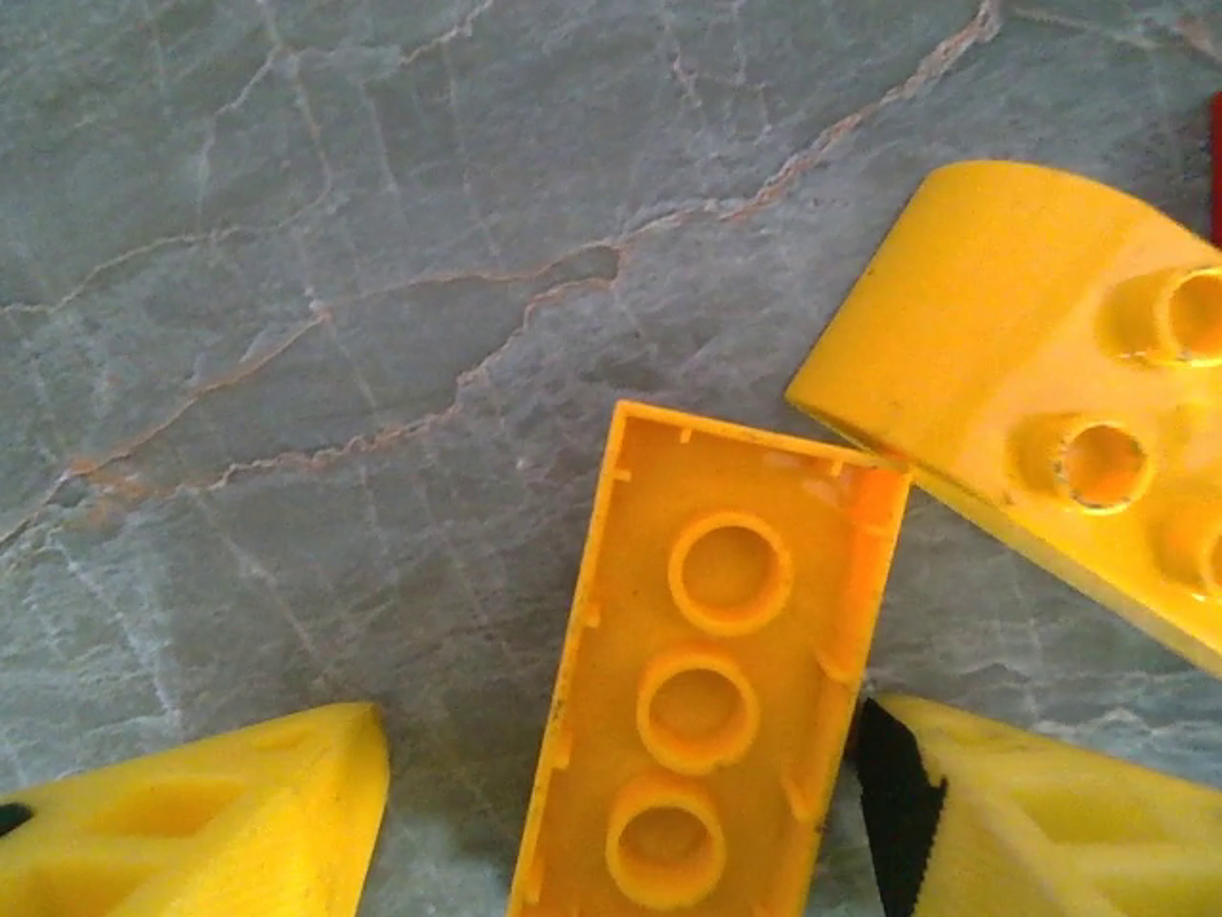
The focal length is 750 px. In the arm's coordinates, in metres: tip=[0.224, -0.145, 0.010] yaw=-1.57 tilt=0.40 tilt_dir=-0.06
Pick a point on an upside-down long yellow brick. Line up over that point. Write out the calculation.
Upside-down long yellow brick: at (716, 707)
Spot straight below the gripper: (611, 738)
Error right in the picture ~ 0.012 m
Error up in the picture ~ 0.008 m
Picture right, in the arm's axes = (cos(yaw), sin(yaw)) = (cos(-1.57), sin(-1.57)) = (0.001, -1.000)
Picture up, in the arm's axes = (-sin(yaw), cos(yaw)) = (1.000, 0.001)
Move = error right * picture right + error up * picture up = 0.012 * (0.001, -1.000) + 0.008 * (1.000, 0.001) = (0.008, -0.012) m
Target = tip + move = (0.224, -0.145) + (0.008, -0.012) = (0.232, -0.157) m
Length of the move = sqrt(0.008**2 + (-0.012)**2) = 0.014 m
Lined up already (within 0.02 m)? 0.014 < 0.02, so yes
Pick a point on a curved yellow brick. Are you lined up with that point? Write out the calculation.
Curved yellow brick: at (1041, 402)
Spot straight below the gripper: (611, 738)
Error right in the picture ~ 0.042 m
Error up in the picture ~ 0.041 m
Picture right, in the arm's axes = (cos(yaw), sin(yaw)) = (cos(-1.57), sin(-1.57)) = (0.001, -1.000)
Picture up, in the arm's axes = (-sin(yaw), cos(yaw)) = (1.000, 0.001)
Move = error right * picture right + error up * picture up = 0.042 * (0.001, -1.000) + 0.041 * (1.000, 0.001) = (0.041, -0.042) m
Target = tip + move = (0.224, -0.145) + (0.041, -0.042) = (0.265, -0.187) m
Length of the move = sqrt(0.041**2 + (-0.042)**2) = 0.059 m
Lined up (within 0.02 m)? 0.059 >= 0.02, so no
